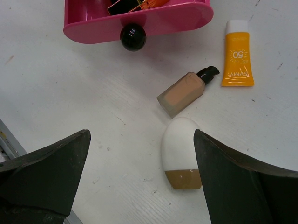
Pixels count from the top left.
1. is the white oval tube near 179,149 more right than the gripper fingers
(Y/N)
Y
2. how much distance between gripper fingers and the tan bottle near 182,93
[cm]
13.8
